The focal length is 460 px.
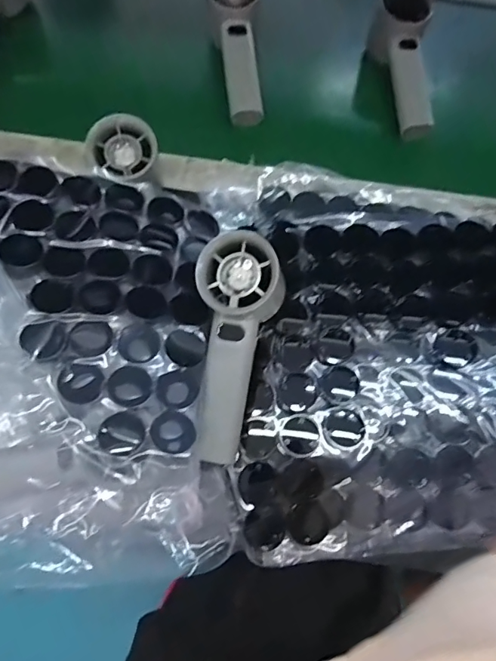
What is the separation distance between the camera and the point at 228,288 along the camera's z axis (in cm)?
32.4

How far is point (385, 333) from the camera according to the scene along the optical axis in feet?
1.19

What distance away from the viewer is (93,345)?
12.35 inches

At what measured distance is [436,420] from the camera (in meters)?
0.34

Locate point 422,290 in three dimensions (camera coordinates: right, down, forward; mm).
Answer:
(141, -31, 369)

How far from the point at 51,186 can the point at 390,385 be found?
30.5cm

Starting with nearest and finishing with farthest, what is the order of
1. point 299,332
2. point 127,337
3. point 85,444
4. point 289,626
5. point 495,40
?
1. point 85,444
2. point 127,337
3. point 299,332
4. point 289,626
5. point 495,40

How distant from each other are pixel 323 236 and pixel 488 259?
0.14 metres

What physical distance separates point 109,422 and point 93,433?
0.01 meters

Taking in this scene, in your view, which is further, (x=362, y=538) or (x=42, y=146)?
(x=42, y=146)

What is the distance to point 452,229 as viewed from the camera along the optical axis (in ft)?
1.27

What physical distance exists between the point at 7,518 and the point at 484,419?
0.36 meters

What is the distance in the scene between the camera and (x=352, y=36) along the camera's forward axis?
0.55m

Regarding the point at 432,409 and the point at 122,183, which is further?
the point at 122,183

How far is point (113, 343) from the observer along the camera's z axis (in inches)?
12.45

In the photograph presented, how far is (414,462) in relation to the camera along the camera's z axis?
332 millimetres

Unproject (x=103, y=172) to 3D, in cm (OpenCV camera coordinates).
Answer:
(-11.3, -12.3, 37.1)

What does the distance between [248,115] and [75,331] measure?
0.29m

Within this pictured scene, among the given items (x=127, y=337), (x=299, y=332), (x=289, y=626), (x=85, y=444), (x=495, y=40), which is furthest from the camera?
(x=495, y=40)

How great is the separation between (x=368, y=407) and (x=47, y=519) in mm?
254

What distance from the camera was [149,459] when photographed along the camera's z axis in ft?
0.96

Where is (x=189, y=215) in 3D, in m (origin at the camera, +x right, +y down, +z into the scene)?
(-0.049, -0.096, 0.396)
